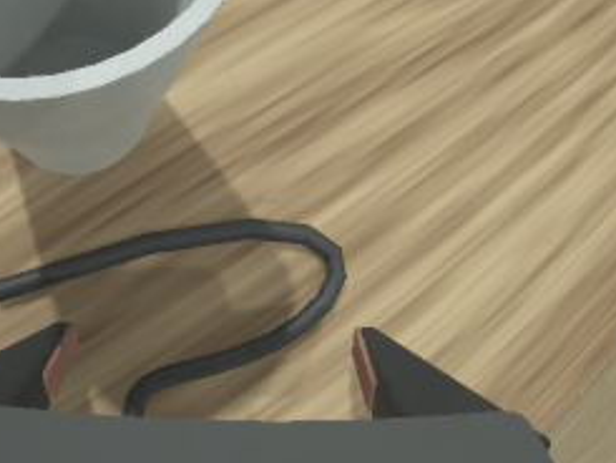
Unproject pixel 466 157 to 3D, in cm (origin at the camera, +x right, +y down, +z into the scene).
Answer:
(5.6, -2.6, 21.2)

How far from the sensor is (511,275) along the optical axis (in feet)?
0.701

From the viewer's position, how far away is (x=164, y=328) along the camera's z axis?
0.579 feet

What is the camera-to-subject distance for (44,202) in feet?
0.554

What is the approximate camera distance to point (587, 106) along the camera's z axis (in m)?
0.233

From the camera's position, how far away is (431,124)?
209 millimetres

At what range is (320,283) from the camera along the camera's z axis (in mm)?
192

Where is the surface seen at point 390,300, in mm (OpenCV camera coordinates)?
(27, 23, 199)

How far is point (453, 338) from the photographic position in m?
0.204

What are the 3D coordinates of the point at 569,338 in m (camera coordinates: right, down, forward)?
(0.100, 0.041, 0.220)

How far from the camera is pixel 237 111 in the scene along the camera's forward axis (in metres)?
0.189

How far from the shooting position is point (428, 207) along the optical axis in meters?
0.206
